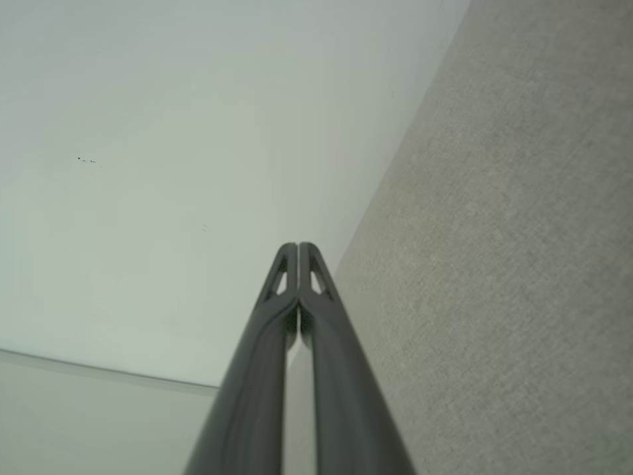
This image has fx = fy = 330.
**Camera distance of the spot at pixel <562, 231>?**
16.6 centimeters.

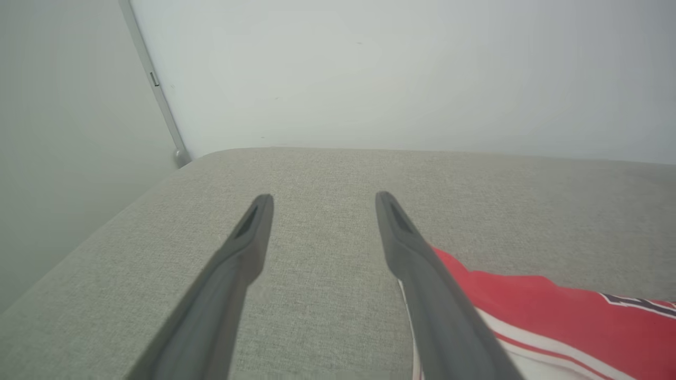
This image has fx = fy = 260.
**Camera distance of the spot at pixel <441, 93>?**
58.9 centimeters.

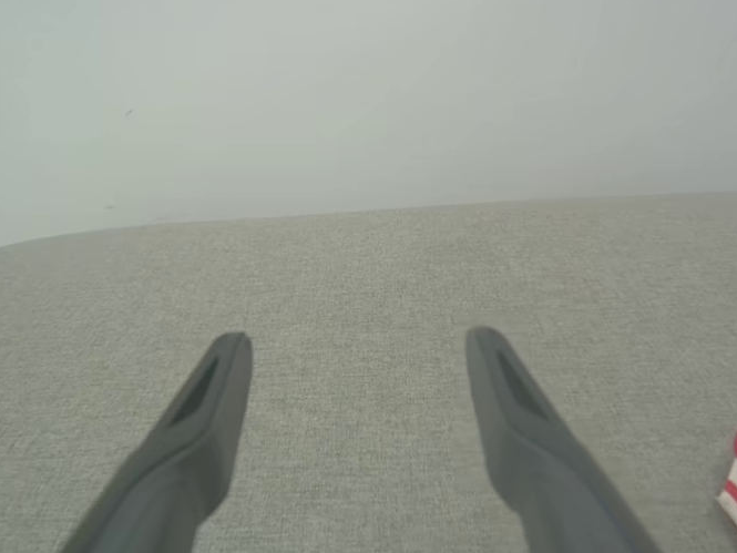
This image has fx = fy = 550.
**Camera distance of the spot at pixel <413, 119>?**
60.9 centimeters.

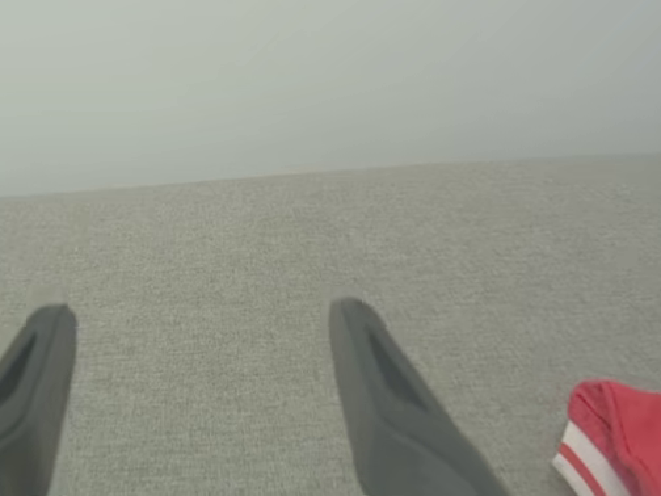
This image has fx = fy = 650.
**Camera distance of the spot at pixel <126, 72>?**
62.6 centimeters.

